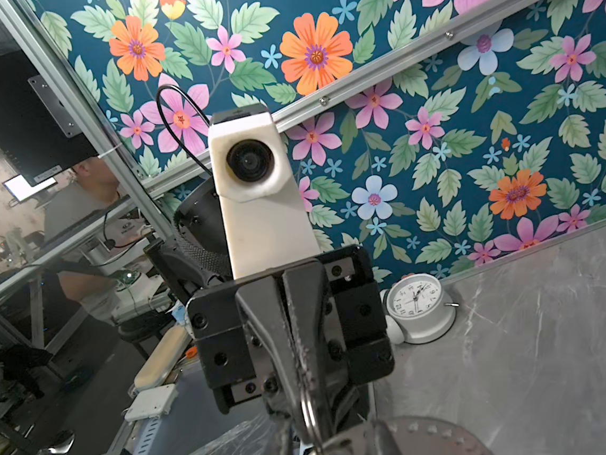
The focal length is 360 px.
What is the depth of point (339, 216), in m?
0.720
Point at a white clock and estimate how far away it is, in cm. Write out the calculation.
Position in the image: (418, 302)
Edge pixels: (402, 280), (440, 336)
Span in the image = √((440 - 402)² + (336 - 280)²) = 68 px
Actual span ≈ 11.5 cm
Depth = focal length × actual span / span in the image = 360 × 11.5 / 68 = 60.9 cm
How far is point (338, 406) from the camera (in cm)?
15.5
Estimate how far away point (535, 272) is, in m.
0.612
